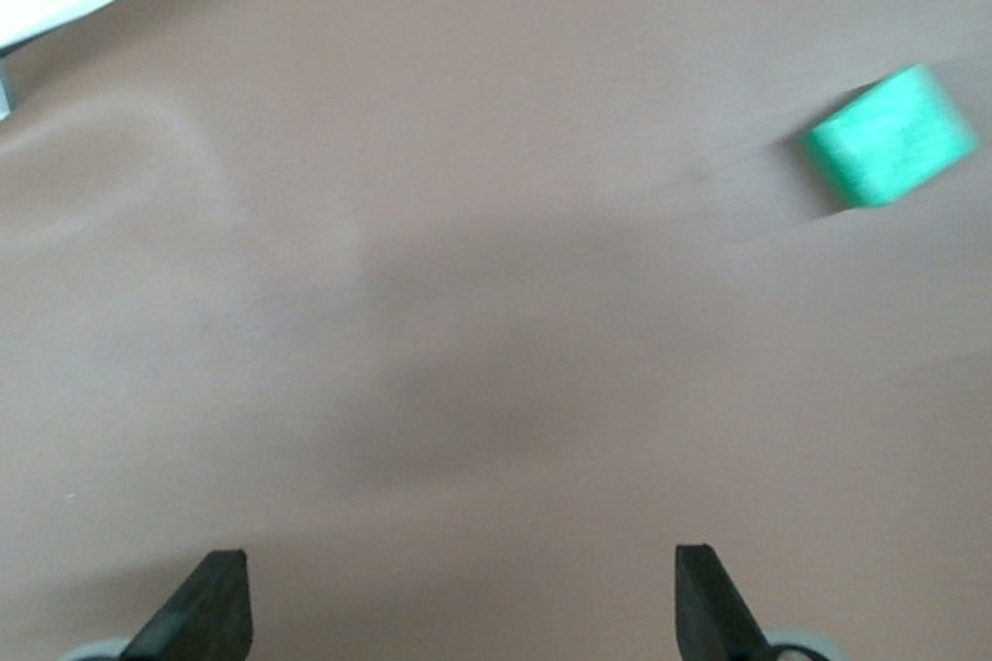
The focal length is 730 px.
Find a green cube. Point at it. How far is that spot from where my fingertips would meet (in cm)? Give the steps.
Where the fingertips would meet: at (463, 557), depth ≈ 16.4 cm
Green cube: at (903, 131), depth ≈ 33.7 cm
Ahead = object depth - fingertip depth = 33.7 - 16.4 = 17.3 cm
Right of the fingertips ≈ 19.5 cm
Down from the fingertips ≈ -13.6 cm
Total distance = √(ahead² + right² + down²) = √(17.3² + 19.5² + (-13.6)²) = 29.4 cm
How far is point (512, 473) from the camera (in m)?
0.444
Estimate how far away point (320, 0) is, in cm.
42.7
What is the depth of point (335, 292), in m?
0.448
